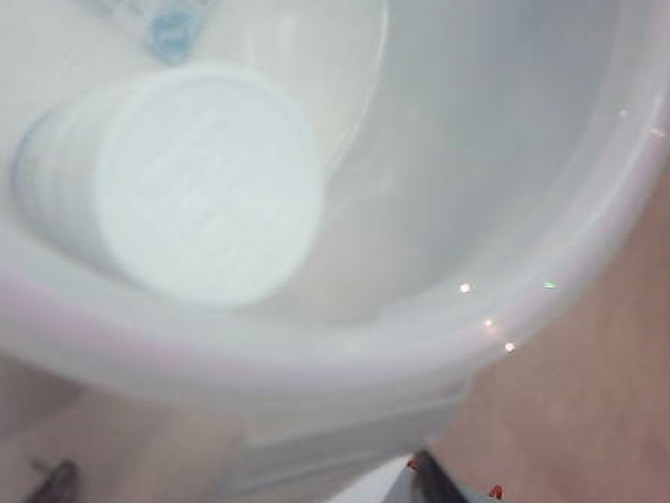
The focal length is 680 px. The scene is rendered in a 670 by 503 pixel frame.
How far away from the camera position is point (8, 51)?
129mm

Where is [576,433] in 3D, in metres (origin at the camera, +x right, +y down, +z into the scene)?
(0.502, 0.378, 1.469)

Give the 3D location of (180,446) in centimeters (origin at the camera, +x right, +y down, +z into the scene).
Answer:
(-3.6, 4.5, 15.9)

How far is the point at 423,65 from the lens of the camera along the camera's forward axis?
0.194m

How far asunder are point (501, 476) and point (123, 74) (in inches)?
51.97

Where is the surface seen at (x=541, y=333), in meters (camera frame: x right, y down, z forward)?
(0.411, 0.162, 1.385)

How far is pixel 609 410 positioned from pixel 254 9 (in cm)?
156.9

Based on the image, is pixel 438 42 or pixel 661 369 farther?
pixel 661 369

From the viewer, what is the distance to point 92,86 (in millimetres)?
139

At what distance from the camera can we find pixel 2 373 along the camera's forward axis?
13.4 cm

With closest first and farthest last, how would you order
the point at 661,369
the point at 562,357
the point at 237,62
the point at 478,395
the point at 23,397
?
the point at 23,397, the point at 237,62, the point at 478,395, the point at 562,357, the point at 661,369

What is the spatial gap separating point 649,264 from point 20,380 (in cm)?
169.4

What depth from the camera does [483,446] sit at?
1.294m

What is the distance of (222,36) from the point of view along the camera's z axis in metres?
0.156

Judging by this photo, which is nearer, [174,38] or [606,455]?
[174,38]

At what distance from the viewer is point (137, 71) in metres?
0.144

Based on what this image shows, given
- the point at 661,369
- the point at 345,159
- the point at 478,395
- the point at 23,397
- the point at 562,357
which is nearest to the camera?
the point at 23,397

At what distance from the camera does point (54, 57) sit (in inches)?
5.29

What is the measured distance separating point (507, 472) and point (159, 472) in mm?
1289

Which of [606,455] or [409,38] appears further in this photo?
[606,455]

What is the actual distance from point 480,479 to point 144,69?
127.0 centimetres

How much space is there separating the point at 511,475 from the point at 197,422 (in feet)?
4.263

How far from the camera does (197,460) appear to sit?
162mm
